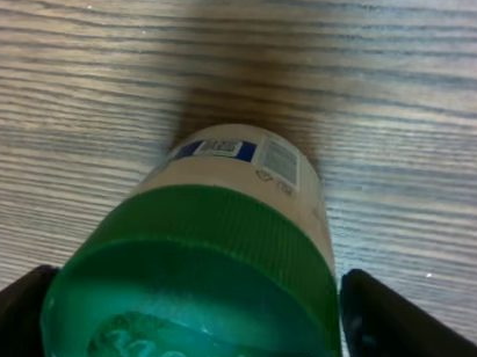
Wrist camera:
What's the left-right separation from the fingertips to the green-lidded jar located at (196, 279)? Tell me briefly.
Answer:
About 0.2 cm left.
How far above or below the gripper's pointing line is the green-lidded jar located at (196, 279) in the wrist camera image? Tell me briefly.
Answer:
Around 2.2 cm up, I think.
